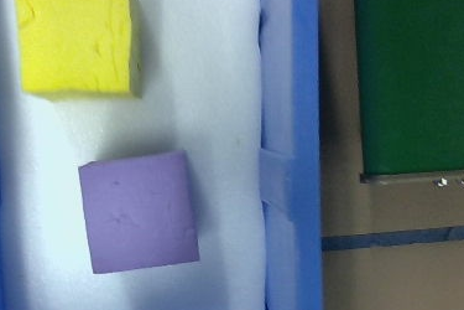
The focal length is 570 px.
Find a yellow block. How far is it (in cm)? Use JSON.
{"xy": [77, 14], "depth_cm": 29.8}
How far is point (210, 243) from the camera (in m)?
0.372
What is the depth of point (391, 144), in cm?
32.6
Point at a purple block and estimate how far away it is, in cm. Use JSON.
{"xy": [135, 197], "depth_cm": 31.1}
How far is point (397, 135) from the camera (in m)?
0.325
